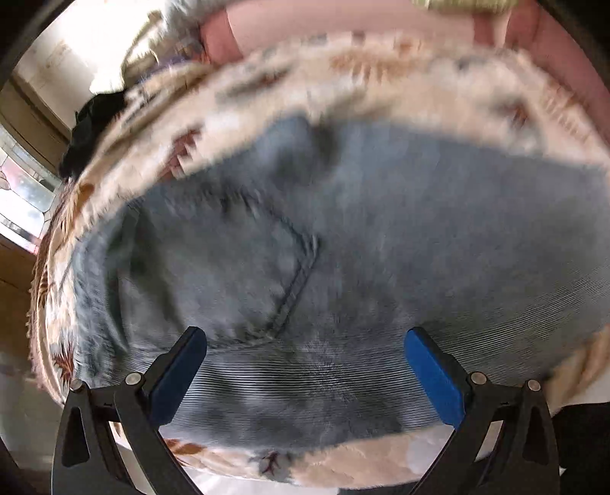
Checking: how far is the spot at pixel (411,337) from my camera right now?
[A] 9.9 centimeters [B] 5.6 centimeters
[A] 9.9 centimeters
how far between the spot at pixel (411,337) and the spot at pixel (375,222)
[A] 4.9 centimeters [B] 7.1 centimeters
[B] 7.1 centimeters
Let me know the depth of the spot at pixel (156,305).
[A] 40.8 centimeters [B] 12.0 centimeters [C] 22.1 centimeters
[B] 12.0 centimeters
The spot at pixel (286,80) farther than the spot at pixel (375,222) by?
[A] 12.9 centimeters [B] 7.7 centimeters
[A] 12.9 centimeters
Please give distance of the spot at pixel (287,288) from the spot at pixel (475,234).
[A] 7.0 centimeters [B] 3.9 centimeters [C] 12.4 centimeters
[C] 12.4 centimeters
